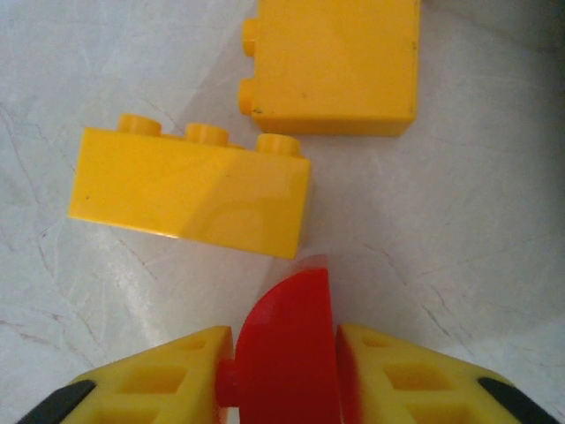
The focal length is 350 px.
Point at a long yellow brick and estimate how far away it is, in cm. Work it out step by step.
Location: (190, 189)
Opposite edges: (77, 158), (305, 201)
Size in the image = √((305 - 77)² + (201 - 158)²) = 232 px
Actual size ≈ 4.7 cm
Depth = focal length × actual size / size in the image = 350 × 4.7 / 232 = 7.1 cm
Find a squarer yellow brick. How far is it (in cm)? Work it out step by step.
Location: (331, 66)
Opposite edges: (254, 65), (418, 68)
Size in the image = √((418 - 254)² + (68 - 65)²) = 164 px
Actual size ≈ 3.8 cm
Depth = focal length × actual size / size in the image = 350 × 3.8 / 164 = 8.1 cm
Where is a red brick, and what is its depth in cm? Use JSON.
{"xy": [290, 309], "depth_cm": 7.0}
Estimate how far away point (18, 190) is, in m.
0.107
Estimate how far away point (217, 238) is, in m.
0.066
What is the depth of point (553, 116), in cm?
8.8
